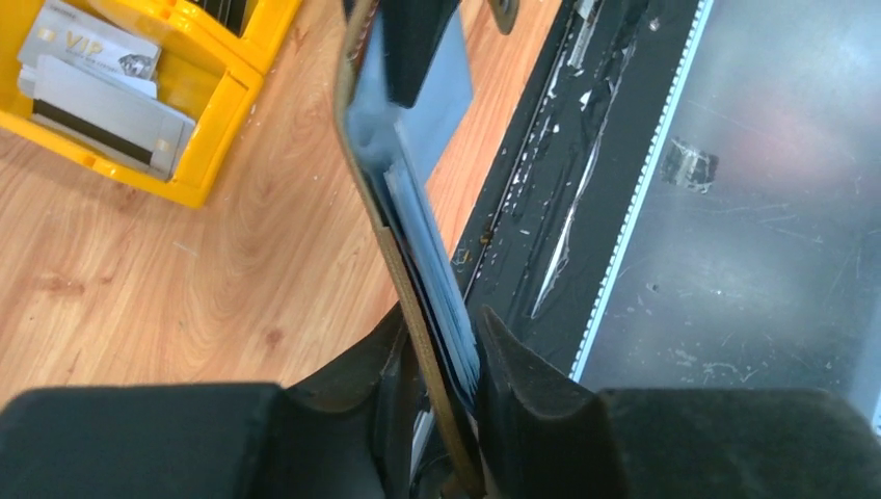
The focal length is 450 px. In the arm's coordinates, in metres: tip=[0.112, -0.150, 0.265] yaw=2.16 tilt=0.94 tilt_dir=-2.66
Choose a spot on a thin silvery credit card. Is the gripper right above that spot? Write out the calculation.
Thin silvery credit card: pixel (72, 35)
Spot straight below the gripper: (446, 309)
Offset right in the picture ≈ -0.266 m
Offset up in the picture ≈ 0.194 m
Picture right, in the arm's axes = (cos(yaw), sin(yaw)) = (cos(2.16), sin(2.16)) = (-0.556, 0.831)
Picture up, in the arm's axes = (-sin(yaw), cos(yaw)) = (-0.831, -0.556)
Move = offset right × picture right + offset up × picture up = -0.266 × (-0.556, 0.831) + 0.194 × (-0.831, -0.556) = (-0.013, -0.329) m
New position = tip + move = (0.112, -0.150) + (-0.013, -0.329) = (0.099, -0.479) m
Distance to move = √((-0.013)² + (-0.329)²) = 0.329 m
Lined up (within 0.02 m)? 0.329 ≥ 0.02, so no
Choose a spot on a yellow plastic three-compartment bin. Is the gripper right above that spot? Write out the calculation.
Yellow plastic three-compartment bin: pixel (215, 62)
Spot straight below the gripper: (446, 309)
Offset right in the picture ≈ -0.155 m
Offset up in the picture ≈ 0.172 m
Picture right, in the arm's axes = (cos(yaw), sin(yaw)) = (cos(2.16), sin(2.16)) = (-0.556, 0.831)
Picture up, in the arm's axes = (-sin(yaw), cos(yaw)) = (-0.831, -0.556)
Move = offset right × picture right + offset up × picture up = -0.155 × (-0.556, 0.831) + 0.172 × (-0.831, -0.556) = (-0.057, -0.224) m
New position = tip + move = (0.112, -0.150) + (-0.057, -0.224) = (0.055, -0.374) m
Distance to move = √((-0.057)² + (-0.224)²) = 0.231 m
Lined up (within 0.02 m)? 0.231 ≥ 0.02, so no
